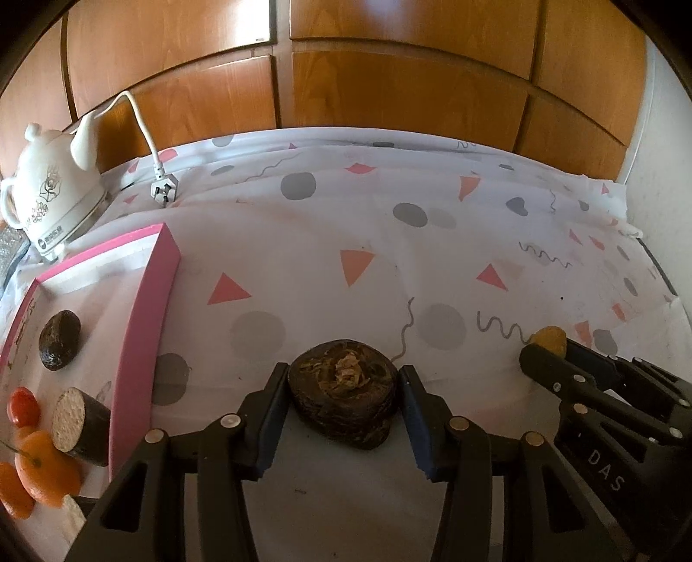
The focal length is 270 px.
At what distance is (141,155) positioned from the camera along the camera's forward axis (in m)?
0.280

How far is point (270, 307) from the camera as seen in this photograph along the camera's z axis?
144 mm

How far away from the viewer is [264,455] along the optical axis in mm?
66

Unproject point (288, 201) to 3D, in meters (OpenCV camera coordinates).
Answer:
(-0.046, -0.084, 0.211)

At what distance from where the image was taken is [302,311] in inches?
5.67

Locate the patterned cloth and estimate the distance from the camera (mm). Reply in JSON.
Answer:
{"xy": [389, 268], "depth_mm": 172}

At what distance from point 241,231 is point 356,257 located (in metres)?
0.088

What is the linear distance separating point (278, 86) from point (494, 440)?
40.4cm

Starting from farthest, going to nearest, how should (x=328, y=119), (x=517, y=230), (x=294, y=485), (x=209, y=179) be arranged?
(x=328, y=119) → (x=209, y=179) → (x=517, y=230) → (x=294, y=485)

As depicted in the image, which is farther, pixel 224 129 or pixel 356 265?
pixel 224 129

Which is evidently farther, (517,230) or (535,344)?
(517,230)

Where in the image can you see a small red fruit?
[24, 407]

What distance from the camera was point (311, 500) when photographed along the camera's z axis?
0.084 meters

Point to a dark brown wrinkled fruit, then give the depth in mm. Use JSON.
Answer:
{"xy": [343, 394], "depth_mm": 95}

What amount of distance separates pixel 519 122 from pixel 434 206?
299mm

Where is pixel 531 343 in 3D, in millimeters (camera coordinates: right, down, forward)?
(116, 26, 133)

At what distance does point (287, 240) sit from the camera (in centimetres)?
18.2

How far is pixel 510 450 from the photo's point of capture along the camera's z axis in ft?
0.203

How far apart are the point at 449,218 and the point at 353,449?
199mm

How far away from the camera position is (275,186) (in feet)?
0.691

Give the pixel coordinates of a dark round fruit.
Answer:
[59,340]
